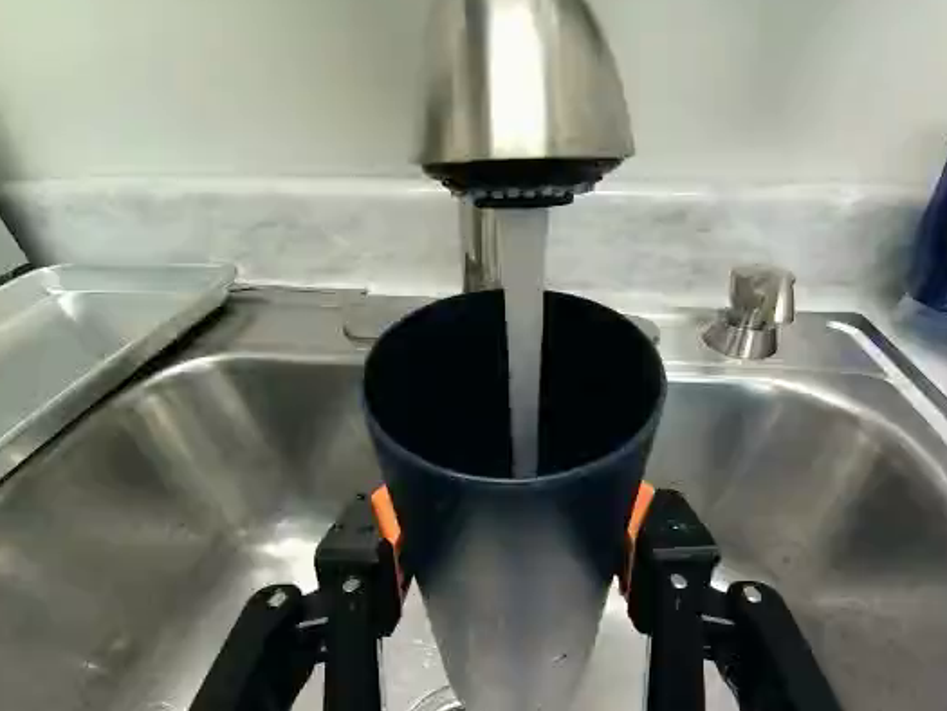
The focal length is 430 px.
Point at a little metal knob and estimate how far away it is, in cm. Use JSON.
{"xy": [751, 316], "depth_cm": 30.8}
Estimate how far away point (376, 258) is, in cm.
41.0
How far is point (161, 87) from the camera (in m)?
0.360
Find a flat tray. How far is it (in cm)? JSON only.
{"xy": [51, 369], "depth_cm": 32.9}
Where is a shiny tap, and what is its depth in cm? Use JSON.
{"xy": [531, 73], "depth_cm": 8.7}
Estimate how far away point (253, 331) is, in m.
0.366
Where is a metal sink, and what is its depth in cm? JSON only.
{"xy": [116, 578], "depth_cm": 29.3}
